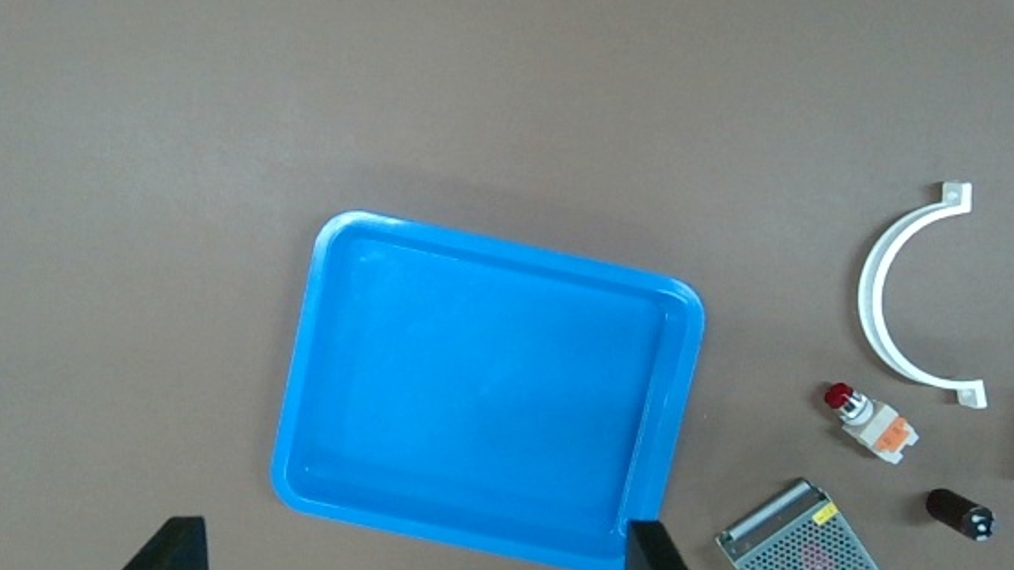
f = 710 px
I'd like to know the width of the blue tray.
0.333 m
Find the distance between the blue tray and the camera.
0.631 m
